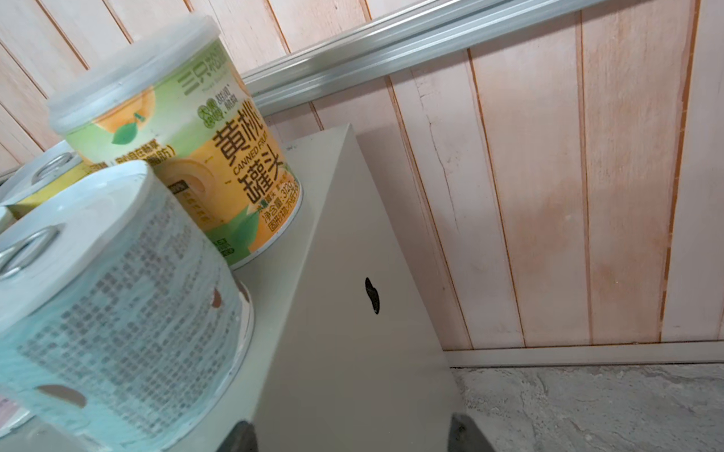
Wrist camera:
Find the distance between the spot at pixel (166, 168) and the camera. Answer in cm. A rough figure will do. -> About 14 cm
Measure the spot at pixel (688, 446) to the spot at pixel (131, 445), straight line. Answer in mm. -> About 452 mm
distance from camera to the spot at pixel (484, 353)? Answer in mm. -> About 489 mm
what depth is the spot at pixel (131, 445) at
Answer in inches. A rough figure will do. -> About 5 in
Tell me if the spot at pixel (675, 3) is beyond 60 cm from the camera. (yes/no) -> No
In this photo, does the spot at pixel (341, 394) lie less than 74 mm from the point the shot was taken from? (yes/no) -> No
